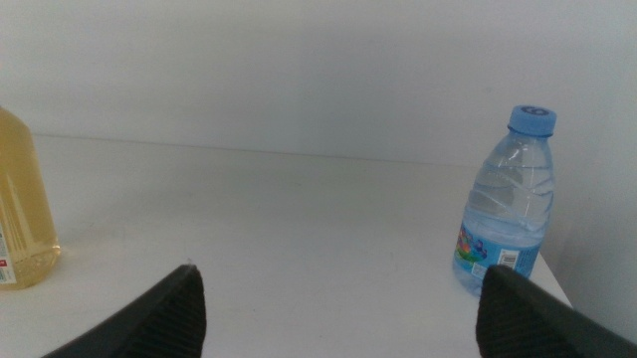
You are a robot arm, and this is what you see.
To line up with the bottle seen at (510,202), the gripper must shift right.
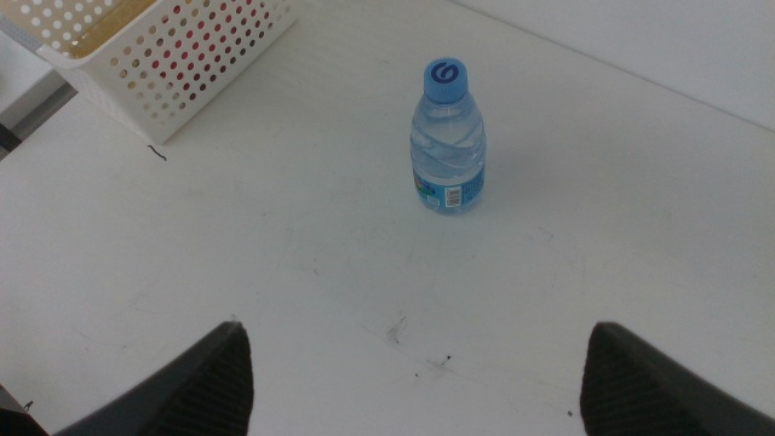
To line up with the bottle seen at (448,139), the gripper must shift right.
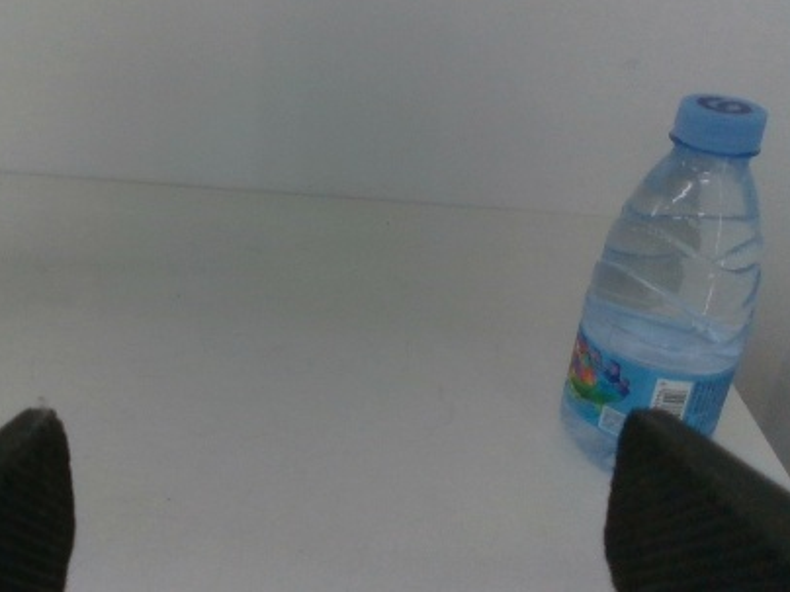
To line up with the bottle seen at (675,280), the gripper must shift right.
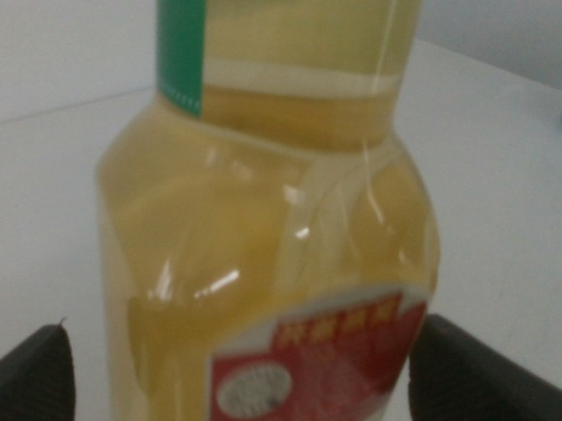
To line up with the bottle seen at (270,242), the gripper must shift right.
